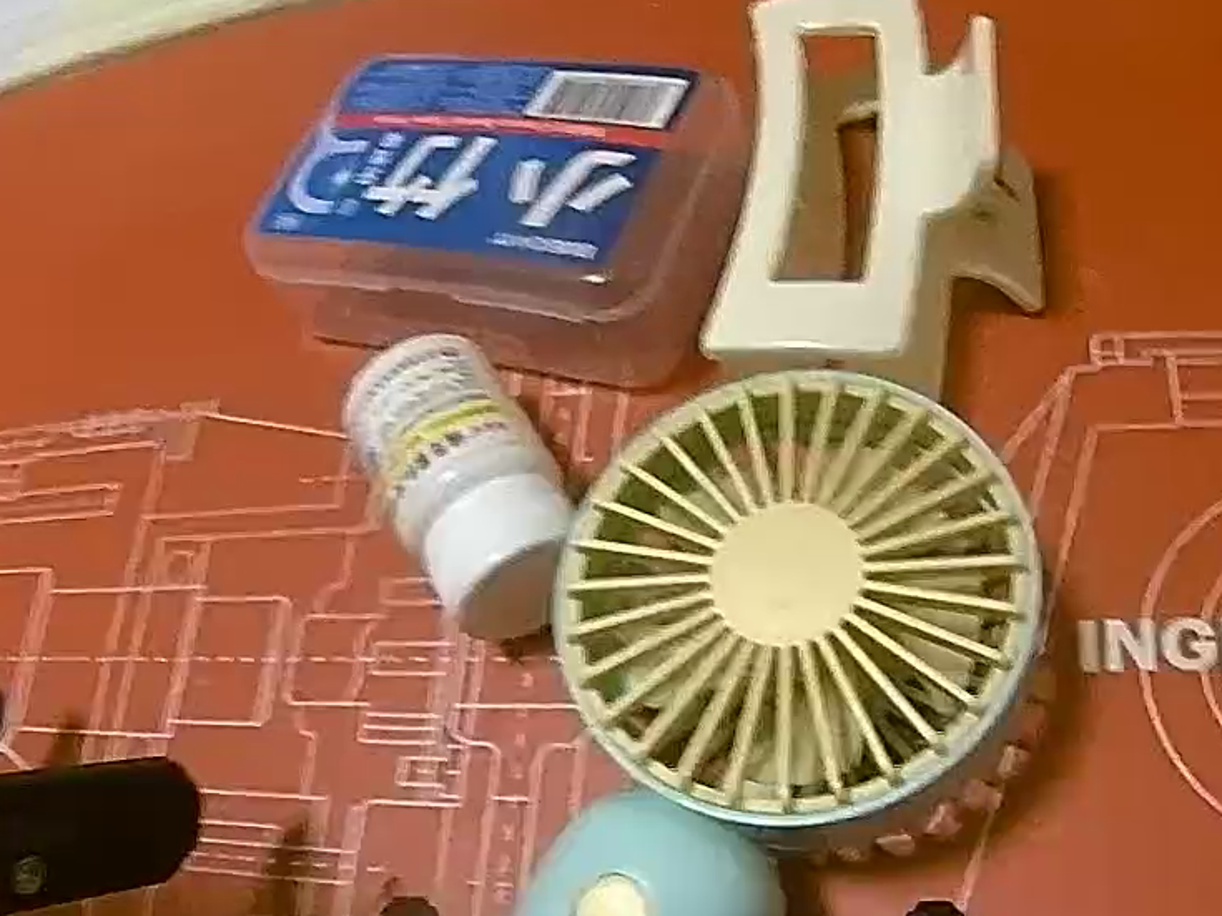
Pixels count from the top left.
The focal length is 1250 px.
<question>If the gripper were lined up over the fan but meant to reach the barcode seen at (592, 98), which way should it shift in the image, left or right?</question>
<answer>Left.</answer>
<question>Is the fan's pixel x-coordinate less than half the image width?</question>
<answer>No.</answer>
